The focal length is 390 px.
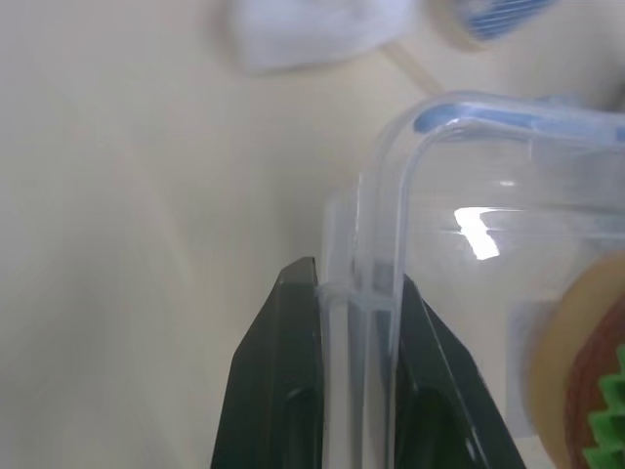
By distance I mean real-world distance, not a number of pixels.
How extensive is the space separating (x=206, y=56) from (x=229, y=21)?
21mm

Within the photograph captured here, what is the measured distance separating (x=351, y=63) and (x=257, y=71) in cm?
4.8

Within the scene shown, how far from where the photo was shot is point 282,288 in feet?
0.251

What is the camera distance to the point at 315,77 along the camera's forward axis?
186 mm

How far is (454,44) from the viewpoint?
0.221 meters

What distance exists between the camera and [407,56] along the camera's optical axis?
20.7cm

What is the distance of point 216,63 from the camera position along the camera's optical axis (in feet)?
0.568

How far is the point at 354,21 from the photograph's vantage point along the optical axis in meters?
0.180

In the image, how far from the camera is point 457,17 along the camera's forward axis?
225 mm

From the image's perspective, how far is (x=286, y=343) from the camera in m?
0.065

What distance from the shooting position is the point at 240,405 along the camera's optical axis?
59 mm

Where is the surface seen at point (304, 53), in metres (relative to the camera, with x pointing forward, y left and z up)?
(0.184, 0.004, 0.089)

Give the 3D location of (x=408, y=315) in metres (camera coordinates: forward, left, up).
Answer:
(0.073, -0.018, -0.015)

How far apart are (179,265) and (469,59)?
0.198 meters

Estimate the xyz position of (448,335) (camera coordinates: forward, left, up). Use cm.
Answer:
(7.1, -2.5, -1.8)

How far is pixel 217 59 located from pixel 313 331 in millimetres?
151

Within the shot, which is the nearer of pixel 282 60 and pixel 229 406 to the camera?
pixel 229 406

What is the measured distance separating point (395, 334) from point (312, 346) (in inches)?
0.63

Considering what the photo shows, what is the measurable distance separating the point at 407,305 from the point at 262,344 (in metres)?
0.029
